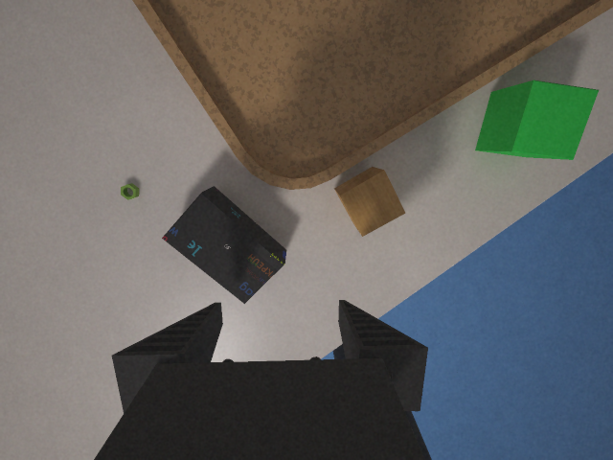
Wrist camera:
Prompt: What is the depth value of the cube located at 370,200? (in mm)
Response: ~177 mm

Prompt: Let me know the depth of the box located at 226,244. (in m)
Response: ~0.185 m

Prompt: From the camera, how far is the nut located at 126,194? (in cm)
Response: ~20.0 cm

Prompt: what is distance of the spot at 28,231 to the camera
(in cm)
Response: ~20.8 cm

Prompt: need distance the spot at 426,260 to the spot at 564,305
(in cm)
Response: ~116.6 cm

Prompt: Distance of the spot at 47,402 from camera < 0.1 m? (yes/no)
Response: no

